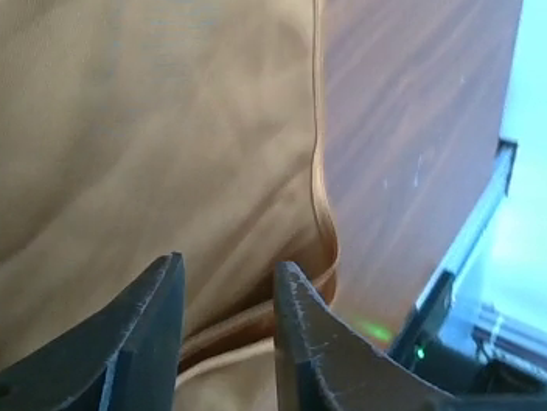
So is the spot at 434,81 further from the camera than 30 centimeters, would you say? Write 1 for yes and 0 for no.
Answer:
1
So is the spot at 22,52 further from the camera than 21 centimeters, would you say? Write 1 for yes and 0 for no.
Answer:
0
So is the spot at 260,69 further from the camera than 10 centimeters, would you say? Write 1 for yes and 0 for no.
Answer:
1
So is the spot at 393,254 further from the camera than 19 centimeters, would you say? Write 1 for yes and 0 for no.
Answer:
1
